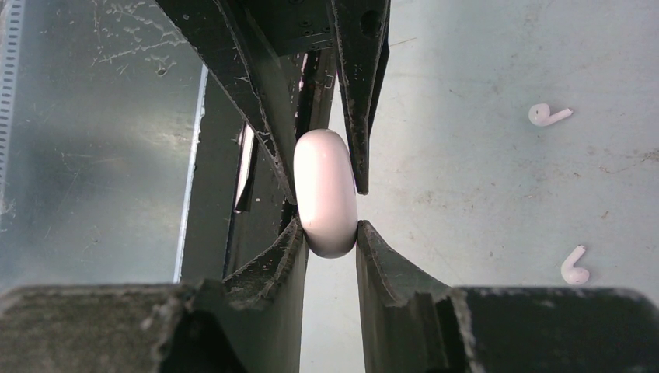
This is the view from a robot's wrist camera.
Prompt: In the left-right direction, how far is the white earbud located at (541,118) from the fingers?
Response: About 17 cm to the right, I think.

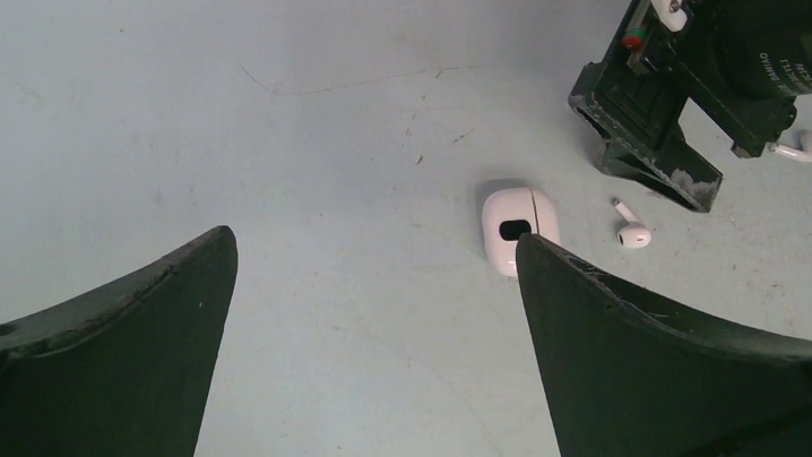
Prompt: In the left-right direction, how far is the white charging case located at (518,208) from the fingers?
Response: About 9 cm to the right, I think.

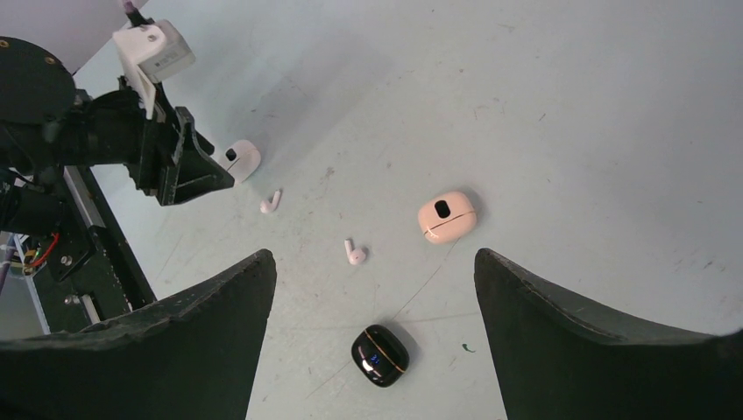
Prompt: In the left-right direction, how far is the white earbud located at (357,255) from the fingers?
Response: About 2 cm to the left, I think.

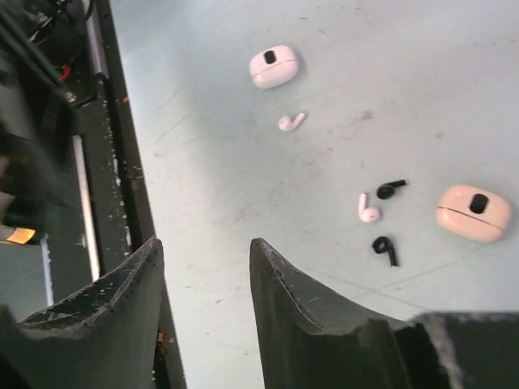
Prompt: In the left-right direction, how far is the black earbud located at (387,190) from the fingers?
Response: About 18 cm to the right, I think.

